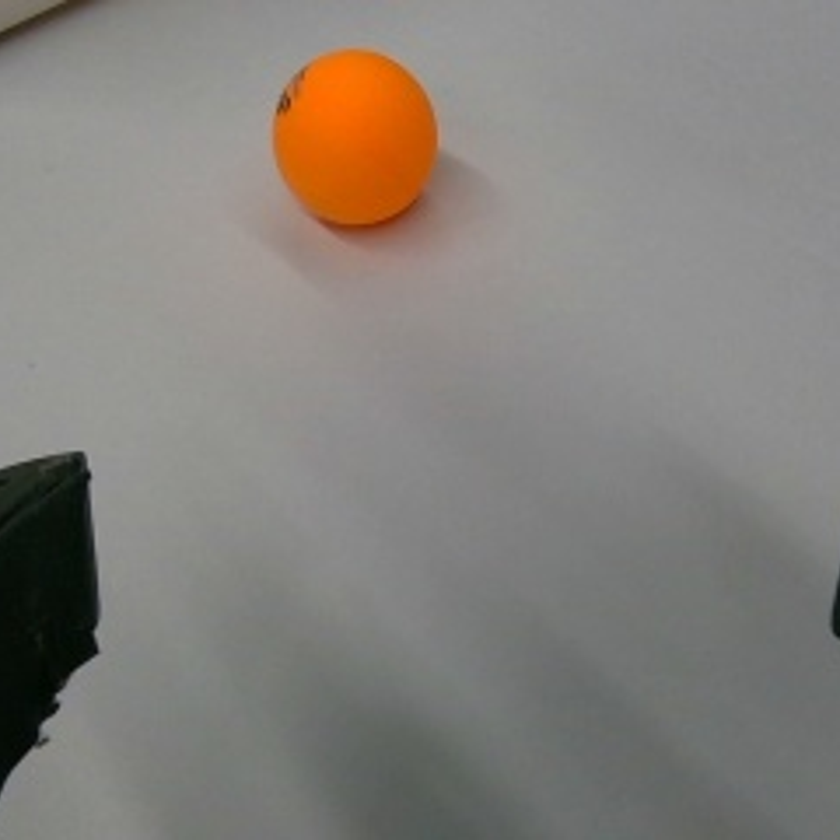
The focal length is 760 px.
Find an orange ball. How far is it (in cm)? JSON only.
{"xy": [355, 113], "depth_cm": 17.0}
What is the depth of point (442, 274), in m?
0.19
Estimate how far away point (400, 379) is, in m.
0.17
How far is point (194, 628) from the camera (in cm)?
14.2
